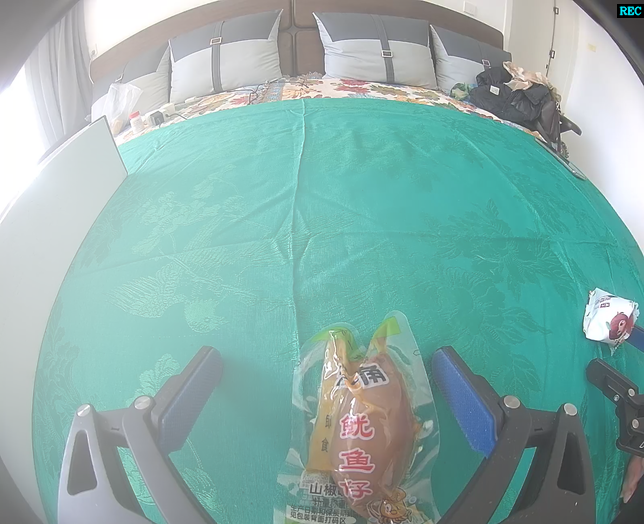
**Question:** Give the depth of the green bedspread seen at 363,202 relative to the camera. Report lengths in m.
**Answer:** 0.177

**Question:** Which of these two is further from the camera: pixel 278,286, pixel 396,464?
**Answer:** pixel 278,286

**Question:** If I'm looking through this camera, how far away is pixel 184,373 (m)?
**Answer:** 0.081

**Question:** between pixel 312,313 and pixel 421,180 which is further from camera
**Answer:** pixel 421,180

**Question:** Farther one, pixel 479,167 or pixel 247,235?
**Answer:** pixel 479,167

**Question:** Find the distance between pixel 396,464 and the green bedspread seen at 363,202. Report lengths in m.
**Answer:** 0.165

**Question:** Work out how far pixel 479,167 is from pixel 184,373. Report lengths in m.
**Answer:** 0.319

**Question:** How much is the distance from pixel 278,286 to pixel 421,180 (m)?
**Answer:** 0.159

